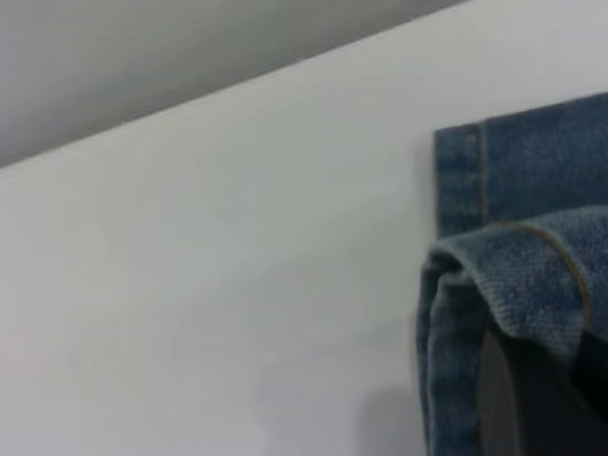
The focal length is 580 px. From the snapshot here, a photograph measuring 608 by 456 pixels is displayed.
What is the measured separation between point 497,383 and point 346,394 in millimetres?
183

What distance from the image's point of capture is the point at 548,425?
88 millimetres

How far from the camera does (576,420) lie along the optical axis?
0.294ft

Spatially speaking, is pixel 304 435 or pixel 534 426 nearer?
pixel 534 426

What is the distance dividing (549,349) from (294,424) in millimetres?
199

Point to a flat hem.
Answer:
(475, 171)

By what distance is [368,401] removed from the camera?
0.925 feet

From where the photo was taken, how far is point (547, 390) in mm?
98

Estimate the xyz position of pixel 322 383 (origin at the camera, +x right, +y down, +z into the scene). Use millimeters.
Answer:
(6, 75, 293)

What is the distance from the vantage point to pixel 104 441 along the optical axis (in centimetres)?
31.7

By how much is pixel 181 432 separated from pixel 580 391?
0.248 metres

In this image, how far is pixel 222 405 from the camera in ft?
1.001

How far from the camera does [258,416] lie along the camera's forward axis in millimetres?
296

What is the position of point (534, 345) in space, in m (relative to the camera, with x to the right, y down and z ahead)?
(0.043, 0.021, 0.113)

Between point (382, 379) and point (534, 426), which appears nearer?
point (534, 426)

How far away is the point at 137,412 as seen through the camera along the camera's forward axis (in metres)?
0.318

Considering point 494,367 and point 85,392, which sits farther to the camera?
point 85,392
